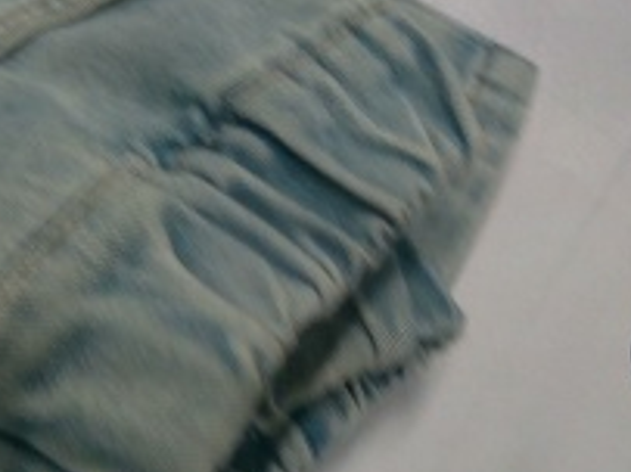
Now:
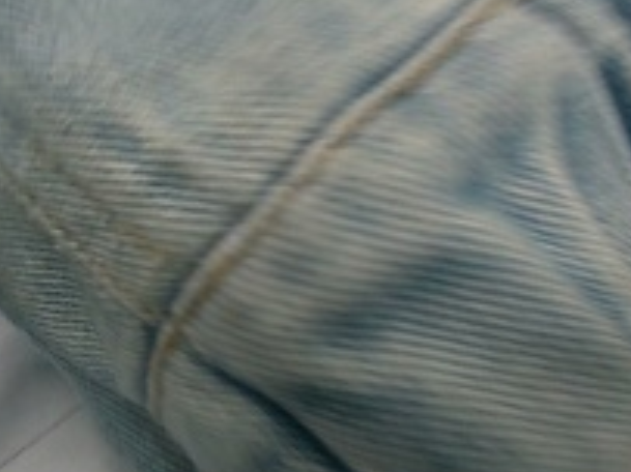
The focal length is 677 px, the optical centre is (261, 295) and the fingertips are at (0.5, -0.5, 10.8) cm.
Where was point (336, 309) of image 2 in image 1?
[27, 368]
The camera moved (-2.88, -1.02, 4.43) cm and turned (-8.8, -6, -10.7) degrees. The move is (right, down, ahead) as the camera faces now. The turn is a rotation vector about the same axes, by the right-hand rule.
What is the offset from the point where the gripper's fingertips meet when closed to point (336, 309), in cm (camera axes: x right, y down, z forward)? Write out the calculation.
In image 1: (27, 368)
Lens distortion: small
Without the rotation = (27, 368) rotated by (8.8, 6, 10.7) degrees = (104, 227)
Shift in x = 104 − 336 = -232 px
Pixels from centre = 104 − 261 = -157 px
Depth = (focal length × move right − pixels from centre × move ahead) ÷ shift = (677 × (-2.88) − (-157) × 4.43) ÷ (-232) = (-1949.76 − (-695.51)) ÷ (-232) = -1254.25 ÷ (-232) = 5.4 cm
Right of the camera = (x − centre x) × depth ÷ focal length = (336 − 261) × 5.4 ÷ 677 = 0.6 cm
Down from the camera = (y − centre y) × depth ÷ focal length = (309 − 295) × 5.4 ÷ 677 = 0.1 cm
From the fingertips = (right, down, depth) − fingertips = (0.6, 0.1, 5.4) − (0.5, -0.5, 10.8) = (0.1, 0.6, -5.4) cm
Would closing now pinch that exact spot? no
